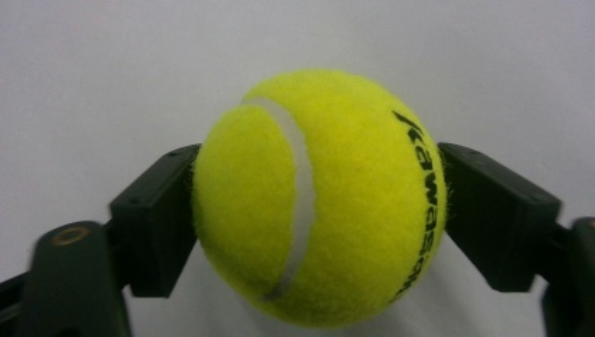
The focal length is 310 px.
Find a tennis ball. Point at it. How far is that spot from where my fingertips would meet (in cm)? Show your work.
Where the fingertips would meet: at (321, 186), depth ≈ 11.2 cm
Tennis ball: at (319, 201), depth ≈ 5.5 cm
Forward = object depth − fingertip depth = 5.5 − 11.2 = -5.7 cm
Right of the fingertips ≈ -0.5 cm
Down from the fingertips ≈ -0.1 cm
Distance = √(forward² + right² + down²) = √((-5.7)² + (-0.5)² + (-0.1)²) = 5.7 cm
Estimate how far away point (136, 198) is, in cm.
6.8
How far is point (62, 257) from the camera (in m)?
0.06
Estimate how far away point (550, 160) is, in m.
0.12
